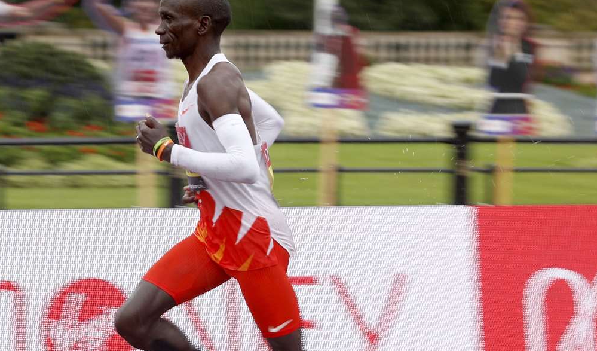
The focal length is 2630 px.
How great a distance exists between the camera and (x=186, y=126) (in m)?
9.89

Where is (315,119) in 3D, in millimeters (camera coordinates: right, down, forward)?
(260, -876, 41129)

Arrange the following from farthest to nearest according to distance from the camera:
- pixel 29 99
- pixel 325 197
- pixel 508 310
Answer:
pixel 29 99 → pixel 325 197 → pixel 508 310

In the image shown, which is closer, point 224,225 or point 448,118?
point 224,225

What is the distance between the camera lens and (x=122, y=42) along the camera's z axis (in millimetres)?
21787

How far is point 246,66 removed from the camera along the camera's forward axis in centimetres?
5128

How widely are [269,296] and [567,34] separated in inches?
1688

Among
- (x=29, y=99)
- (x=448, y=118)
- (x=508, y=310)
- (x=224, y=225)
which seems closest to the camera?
(x=224, y=225)

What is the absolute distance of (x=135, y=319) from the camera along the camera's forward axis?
10.1 meters

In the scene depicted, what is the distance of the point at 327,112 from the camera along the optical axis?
22573mm

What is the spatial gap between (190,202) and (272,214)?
355 millimetres

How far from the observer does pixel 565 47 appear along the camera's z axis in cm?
5000

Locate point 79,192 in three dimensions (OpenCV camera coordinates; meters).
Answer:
(-2.53, 0.20, 30.37)

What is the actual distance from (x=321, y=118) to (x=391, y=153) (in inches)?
47.6

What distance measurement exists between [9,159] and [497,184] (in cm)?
1698

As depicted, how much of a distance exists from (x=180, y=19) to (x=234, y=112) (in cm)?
44

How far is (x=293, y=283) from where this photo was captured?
12.3 m

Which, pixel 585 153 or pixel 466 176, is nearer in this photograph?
pixel 466 176

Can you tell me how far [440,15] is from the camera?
6596 centimetres

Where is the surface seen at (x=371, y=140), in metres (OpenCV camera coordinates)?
(0.47, -0.23, 16.91)

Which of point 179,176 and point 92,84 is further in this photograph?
point 92,84

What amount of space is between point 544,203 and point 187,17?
21.7 meters

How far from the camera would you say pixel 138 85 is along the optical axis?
21347 mm
